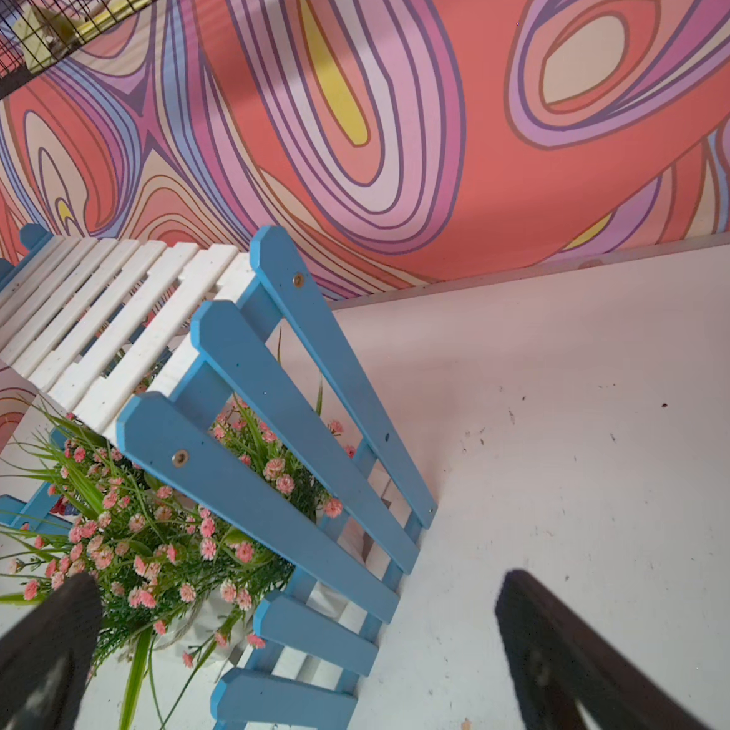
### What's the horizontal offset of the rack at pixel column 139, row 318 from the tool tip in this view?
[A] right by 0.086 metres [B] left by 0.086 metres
B

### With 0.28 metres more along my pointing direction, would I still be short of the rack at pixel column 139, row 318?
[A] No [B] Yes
A

